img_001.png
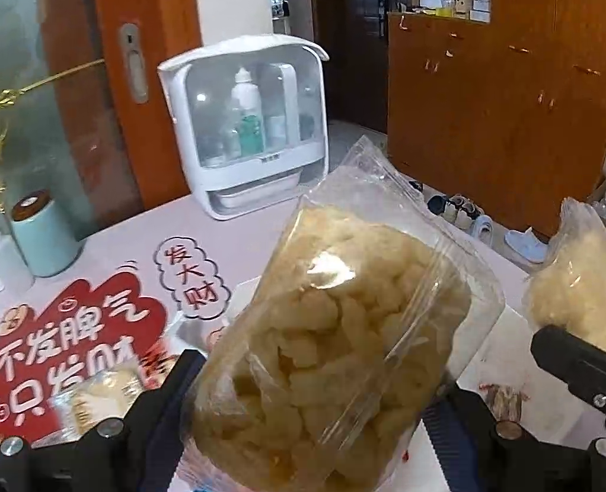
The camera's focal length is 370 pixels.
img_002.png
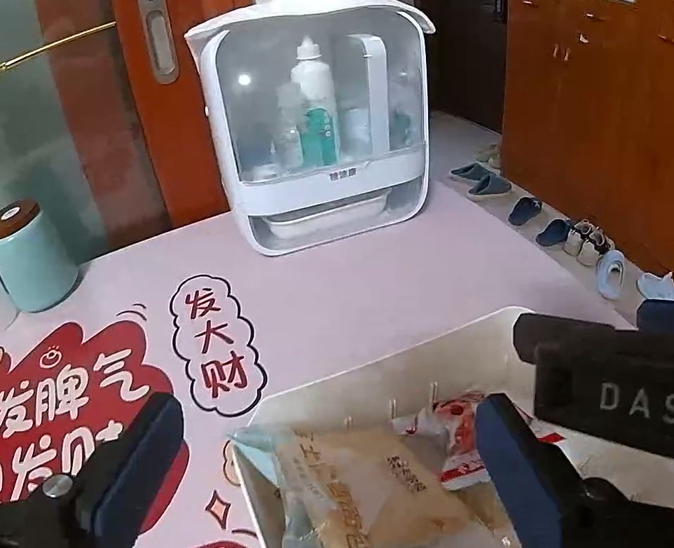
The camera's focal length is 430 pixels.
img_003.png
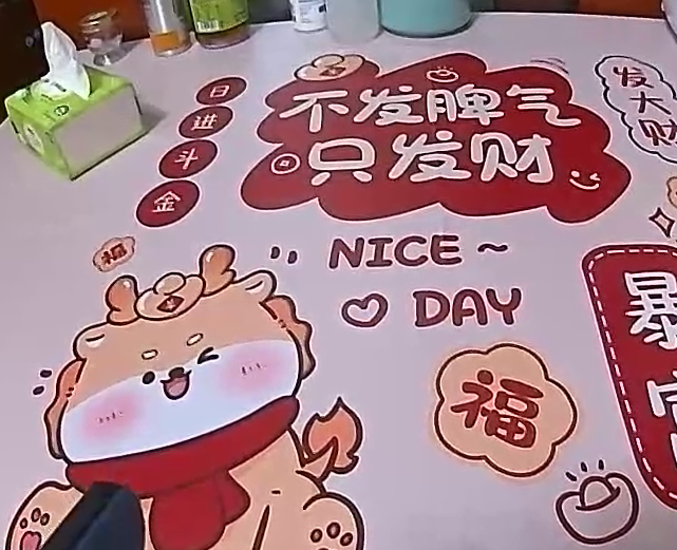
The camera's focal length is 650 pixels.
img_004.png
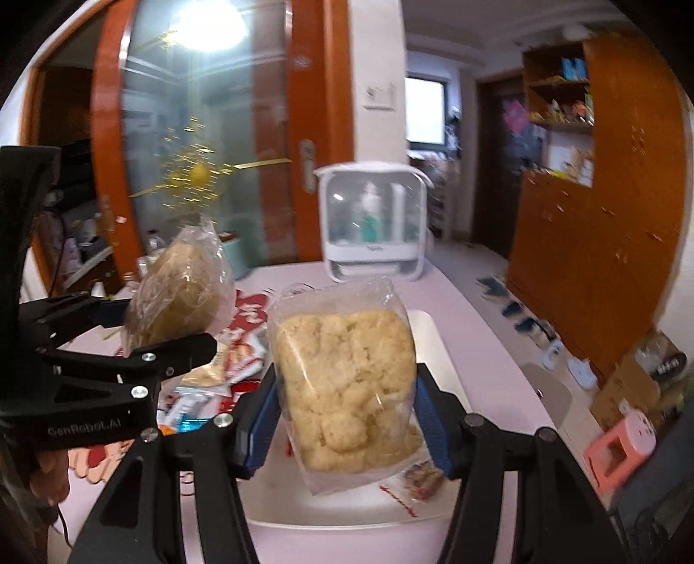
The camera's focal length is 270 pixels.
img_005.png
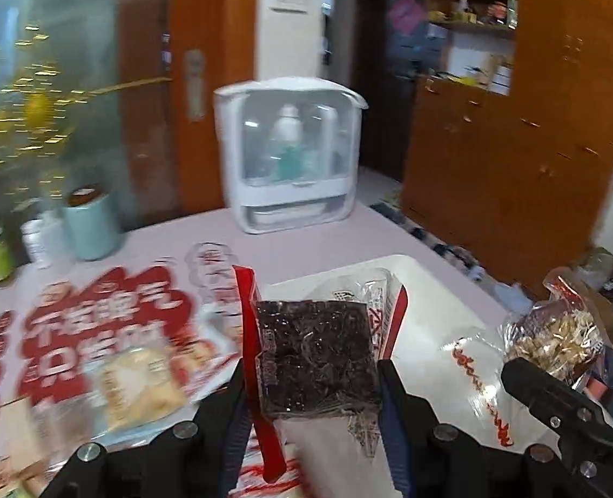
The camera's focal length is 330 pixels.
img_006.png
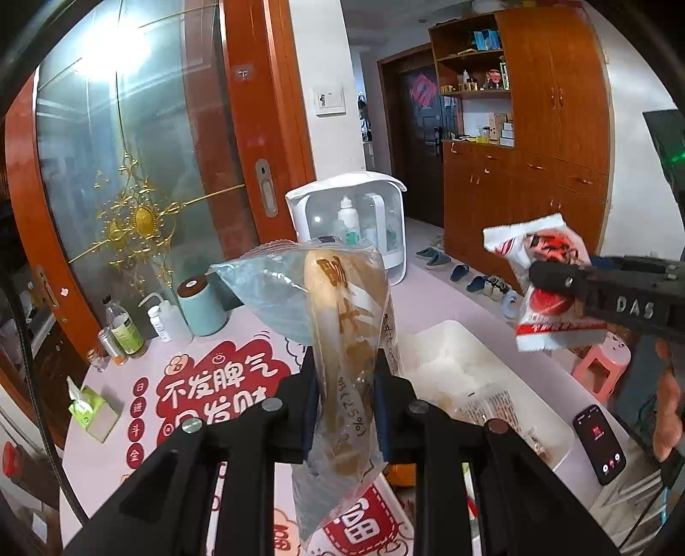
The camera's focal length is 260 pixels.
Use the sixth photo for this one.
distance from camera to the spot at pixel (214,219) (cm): 64
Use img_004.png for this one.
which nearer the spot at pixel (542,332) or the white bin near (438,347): white bin near (438,347)
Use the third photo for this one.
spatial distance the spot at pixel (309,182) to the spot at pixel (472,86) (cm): 22
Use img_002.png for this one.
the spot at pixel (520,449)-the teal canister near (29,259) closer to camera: spot at pixel (520,449)
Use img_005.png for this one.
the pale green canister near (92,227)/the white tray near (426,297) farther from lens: pale green canister
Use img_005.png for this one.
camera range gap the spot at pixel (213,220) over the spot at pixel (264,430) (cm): 63
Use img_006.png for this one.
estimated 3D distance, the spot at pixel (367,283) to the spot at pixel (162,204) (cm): 68
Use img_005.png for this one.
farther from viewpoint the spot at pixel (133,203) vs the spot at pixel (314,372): spot at pixel (133,203)
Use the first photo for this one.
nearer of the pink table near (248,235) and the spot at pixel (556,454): spot at pixel (556,454)
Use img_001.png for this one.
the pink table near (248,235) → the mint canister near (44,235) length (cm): 37
